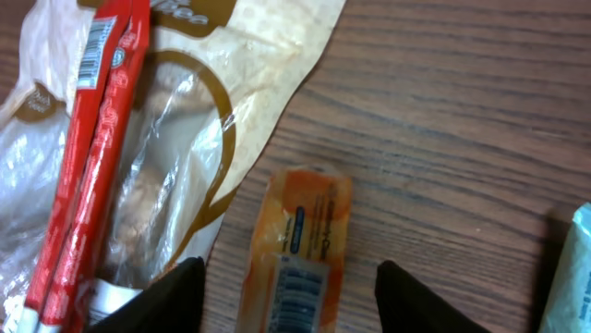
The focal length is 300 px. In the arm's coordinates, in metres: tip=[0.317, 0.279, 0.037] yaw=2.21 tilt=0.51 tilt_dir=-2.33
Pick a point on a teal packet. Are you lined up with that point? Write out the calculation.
Teal packet: pixel (567, 313)
Where the gripper would land: (292, 275)
Error right in the picture ≈ 0.097 m
Error up in the picture ≈ -0.016 m
Picture right, in the arm's axes = (cos(yaw), sin(yaw)) = (cos(2.21), sin(2.21)) = (-0.597, 0.803)
Picture up, in the arm's axes = (-sin(yaw), cos(yaw)) = (-0.803, -0.597)
Move = error right × picture right + error up × picture up = 0.097 × (-0.597, 0.803) + (-0.016) × (-0.803, -0.597) = (-0.045, 0.087) m
New position = tip + move = (0.317, 0.279) + (-0.045, 0.087) = (0.272, 0.366) m
Distance to move = √((-0.045)² + 0.087²) = 0.098 m
Lined up (within 0.02 m)? 0.098 ≥ 0.02, so no
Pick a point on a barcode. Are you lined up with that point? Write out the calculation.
Barcode: pixel (102, 27)
Where the gripper would land: (292, 275)
Error right in the picture ≈ -0.080 m
Error up in the picture ≈ 0.093 m
Picture right, in the arm's axes = (cos(yaw), sin(yaw)) = (cos(2.21), sin(2.21)) = (-0.597, 0.803)
Picture up, in the arm's axes = (-sin(yaw), cos(yaw)) = (-0.803, -0.597)
Move = error right × picture right + error up × picture up = -0.080 × (-0.597, 0.803) + 0.093 × (-0.803, -0.597) = (-0.027, -0.120) m
New position = tip + move = (0.317, 0.279) + (-0.027, -0.120) = (0.290, 0.159) m
Distance to move = √((-0.027)² + (-0.120)²) = 0.123 m
Lined up (within 0.02 m)? 0.123 ≥ 0.02, so no
